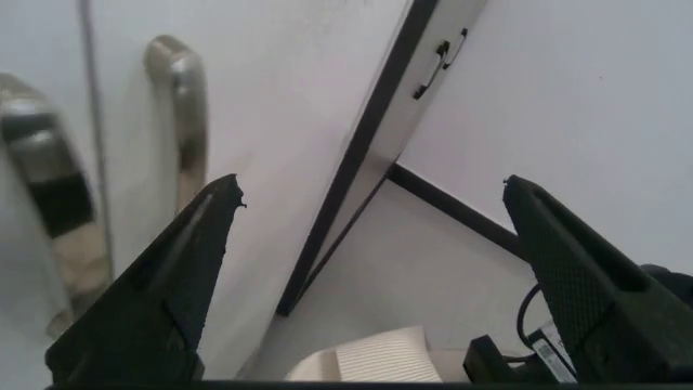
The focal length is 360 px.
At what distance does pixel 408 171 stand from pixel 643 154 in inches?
24.61

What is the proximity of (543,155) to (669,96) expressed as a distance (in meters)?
0.292

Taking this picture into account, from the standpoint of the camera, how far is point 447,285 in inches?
40.25

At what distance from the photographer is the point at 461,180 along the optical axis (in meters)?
1.115

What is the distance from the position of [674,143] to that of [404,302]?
2.548 ft

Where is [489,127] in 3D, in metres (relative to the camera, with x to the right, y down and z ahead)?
(0.421, -0.207, 1.010)

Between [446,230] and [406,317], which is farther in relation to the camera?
[446,230]

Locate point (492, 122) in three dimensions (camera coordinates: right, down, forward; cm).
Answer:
(42.3, -21.8, 100.1)

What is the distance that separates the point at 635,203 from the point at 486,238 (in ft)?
1.407

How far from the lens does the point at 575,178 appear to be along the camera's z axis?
0.977 m

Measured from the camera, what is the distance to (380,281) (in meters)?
0.928

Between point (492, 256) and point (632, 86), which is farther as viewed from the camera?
point (492, 256)

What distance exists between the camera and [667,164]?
87.7cm

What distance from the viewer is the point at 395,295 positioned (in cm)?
92.4

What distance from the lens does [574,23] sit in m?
0.824

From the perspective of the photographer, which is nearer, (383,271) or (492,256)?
(383,271)

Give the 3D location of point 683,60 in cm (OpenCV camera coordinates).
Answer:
(76.5, -31.2, 77.9)

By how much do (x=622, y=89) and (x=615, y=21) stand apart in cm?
16.0

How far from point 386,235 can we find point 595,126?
62.3 cm

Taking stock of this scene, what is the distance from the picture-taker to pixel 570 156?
3.139 ft

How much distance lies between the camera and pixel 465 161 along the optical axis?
1085 mm
